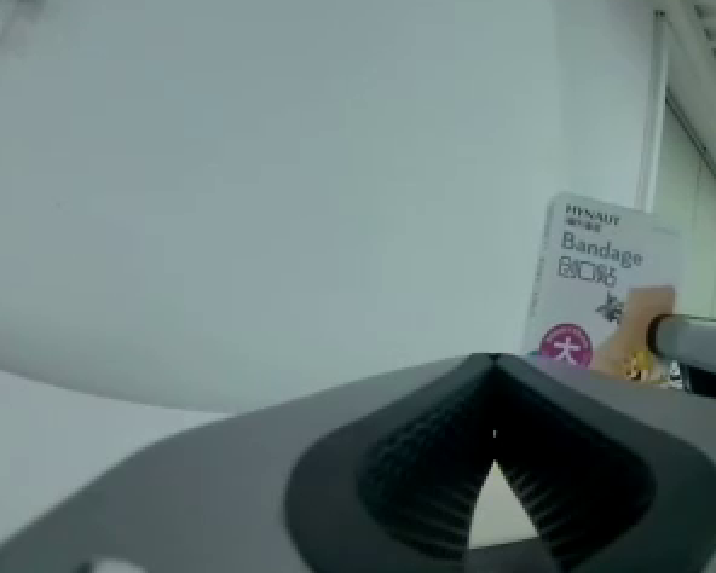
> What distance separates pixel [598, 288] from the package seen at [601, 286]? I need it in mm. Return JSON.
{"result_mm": 2}
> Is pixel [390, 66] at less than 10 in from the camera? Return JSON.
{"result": false}
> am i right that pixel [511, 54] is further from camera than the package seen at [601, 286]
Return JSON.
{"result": true}
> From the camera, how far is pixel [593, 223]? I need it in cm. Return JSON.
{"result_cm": 16.9}
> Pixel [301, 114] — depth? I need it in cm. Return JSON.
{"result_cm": 57.5}
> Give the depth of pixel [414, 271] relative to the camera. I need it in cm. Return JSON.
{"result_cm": 76.6}
